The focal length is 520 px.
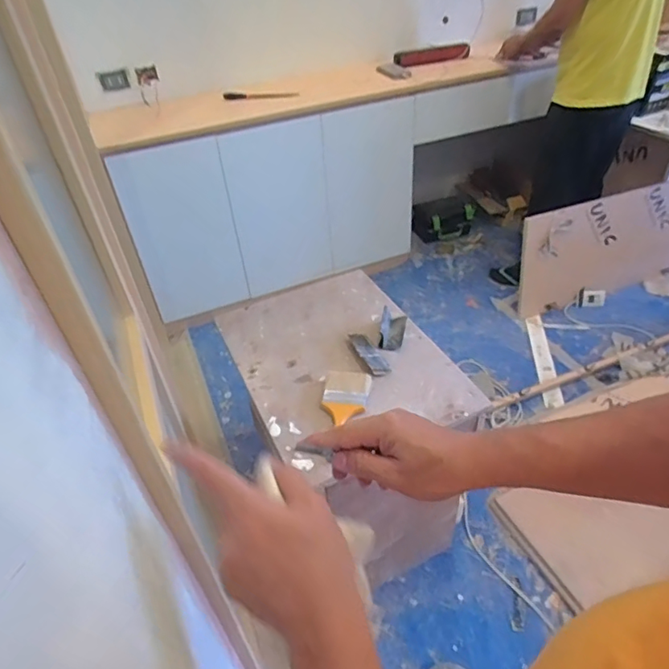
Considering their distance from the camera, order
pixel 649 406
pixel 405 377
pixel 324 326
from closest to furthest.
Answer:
pixel 649 406
pixel 405 377
pixel 324 326

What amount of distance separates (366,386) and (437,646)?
68.9 centimetres

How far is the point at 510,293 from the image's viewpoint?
236.7 cm

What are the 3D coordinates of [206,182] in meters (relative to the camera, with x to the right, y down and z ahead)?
(-0.493, -0.583, 1.985)

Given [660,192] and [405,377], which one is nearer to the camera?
[405,377]

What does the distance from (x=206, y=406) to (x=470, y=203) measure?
170.9 centimetres

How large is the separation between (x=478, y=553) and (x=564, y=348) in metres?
0.986

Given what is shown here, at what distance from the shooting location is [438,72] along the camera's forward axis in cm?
222.4

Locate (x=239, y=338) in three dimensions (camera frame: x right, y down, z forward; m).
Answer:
(-0.236, 0.009, 1.275)

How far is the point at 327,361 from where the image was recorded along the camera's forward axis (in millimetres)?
1194

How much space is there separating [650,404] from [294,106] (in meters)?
2.068

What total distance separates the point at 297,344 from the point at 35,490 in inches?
40.72

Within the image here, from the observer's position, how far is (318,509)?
38.5cm

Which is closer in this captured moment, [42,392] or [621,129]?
[42,392]

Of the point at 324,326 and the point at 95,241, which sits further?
the point at 324,326

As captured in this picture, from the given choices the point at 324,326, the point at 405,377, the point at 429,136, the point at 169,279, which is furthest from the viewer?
the point at 429,136

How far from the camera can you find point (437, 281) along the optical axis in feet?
8.000

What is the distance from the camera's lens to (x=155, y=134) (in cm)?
204.8

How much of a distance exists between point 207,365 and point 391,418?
1728 millimetres

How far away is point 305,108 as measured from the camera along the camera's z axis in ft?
7.291

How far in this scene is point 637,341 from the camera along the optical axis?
2.090 metres

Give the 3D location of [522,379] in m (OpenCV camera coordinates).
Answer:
(0.723, 0.175, 1.988)

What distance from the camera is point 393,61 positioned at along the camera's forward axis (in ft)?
7.274
